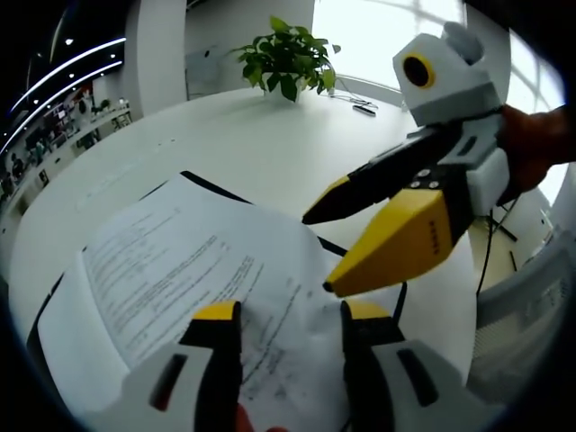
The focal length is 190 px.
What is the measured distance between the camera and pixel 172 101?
75.17 inches

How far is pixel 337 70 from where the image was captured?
164.8 cm

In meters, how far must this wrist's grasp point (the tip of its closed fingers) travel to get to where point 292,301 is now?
0.008

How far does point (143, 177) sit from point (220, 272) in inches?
9.56

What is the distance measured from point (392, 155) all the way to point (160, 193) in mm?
255

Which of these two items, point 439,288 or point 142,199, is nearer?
point 439,288

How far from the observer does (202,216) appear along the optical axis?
0.179 meters

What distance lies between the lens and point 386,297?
0.127 meters

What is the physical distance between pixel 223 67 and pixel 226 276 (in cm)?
305.5

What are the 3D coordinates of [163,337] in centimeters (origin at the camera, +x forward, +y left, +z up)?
(9.1, 9.0, -8.6)

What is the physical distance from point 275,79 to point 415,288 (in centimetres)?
66.5

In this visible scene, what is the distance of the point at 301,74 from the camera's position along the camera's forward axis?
0.498 m

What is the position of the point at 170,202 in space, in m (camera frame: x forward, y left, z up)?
(0.192, 0.141, 0.016)

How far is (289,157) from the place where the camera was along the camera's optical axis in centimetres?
29.6

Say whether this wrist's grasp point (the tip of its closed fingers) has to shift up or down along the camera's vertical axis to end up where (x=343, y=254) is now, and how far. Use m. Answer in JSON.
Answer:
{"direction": "up", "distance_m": 0.024}

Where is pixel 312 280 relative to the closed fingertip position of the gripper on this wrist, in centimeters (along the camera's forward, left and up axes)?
(2.0, -1.3, 1.1)

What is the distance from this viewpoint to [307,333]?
0.348ft

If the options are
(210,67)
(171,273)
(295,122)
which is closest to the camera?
(171,273)

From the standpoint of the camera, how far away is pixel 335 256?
154 mm

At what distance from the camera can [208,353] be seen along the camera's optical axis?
54 mm

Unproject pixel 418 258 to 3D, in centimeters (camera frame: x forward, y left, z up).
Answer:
(5.0, -4.2, -1.4)

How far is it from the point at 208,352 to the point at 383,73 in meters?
2.373

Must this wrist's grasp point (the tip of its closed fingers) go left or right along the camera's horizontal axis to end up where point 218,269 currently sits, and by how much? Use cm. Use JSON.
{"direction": "left", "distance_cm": 6.0}

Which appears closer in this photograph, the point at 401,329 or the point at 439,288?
the point at 401,329

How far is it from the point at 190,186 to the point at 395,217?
232mm

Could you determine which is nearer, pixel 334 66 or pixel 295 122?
pixel 295 122

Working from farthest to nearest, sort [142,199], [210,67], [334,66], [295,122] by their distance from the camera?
1. [210,67]
2. [334,66]
3. [295,122]
4. [142,199]
